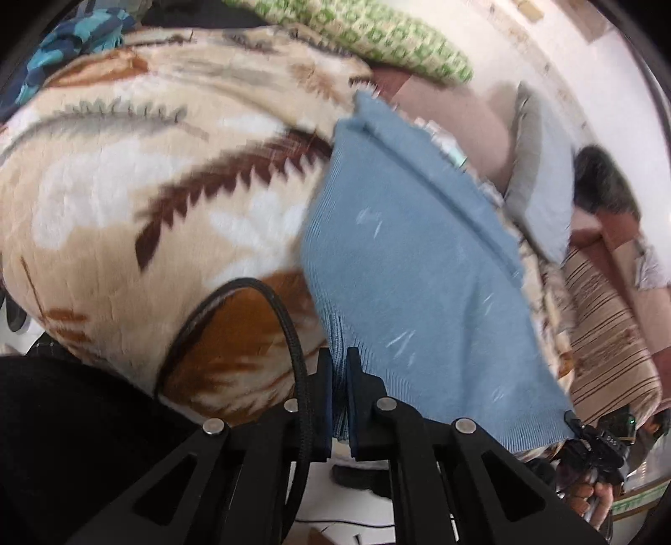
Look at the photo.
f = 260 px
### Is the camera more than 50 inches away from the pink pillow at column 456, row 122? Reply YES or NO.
NO

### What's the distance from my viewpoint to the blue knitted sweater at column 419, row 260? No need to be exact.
~10 inches

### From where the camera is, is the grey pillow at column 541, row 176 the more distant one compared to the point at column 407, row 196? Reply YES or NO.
YES

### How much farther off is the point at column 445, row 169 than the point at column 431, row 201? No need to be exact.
~4 inches

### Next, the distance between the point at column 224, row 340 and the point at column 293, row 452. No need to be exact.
~4 inches

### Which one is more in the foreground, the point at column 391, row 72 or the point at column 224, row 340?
The point at column 224, row 340

